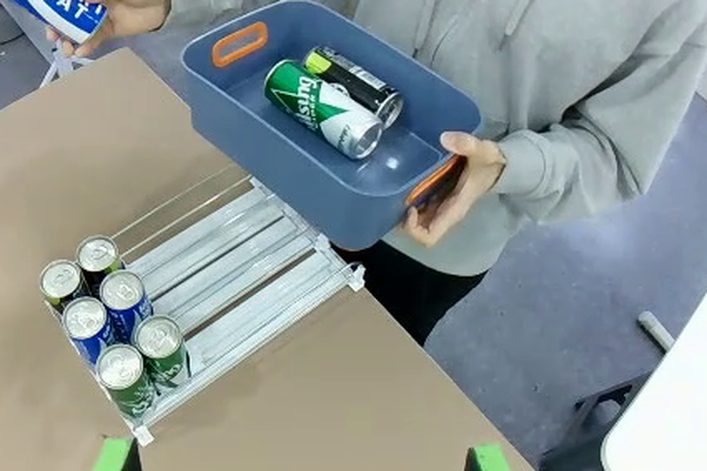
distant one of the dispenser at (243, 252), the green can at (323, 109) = The dispenser
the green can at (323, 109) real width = 5.7cm
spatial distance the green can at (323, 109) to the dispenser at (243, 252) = 31.0cm
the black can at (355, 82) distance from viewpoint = 61.3cm
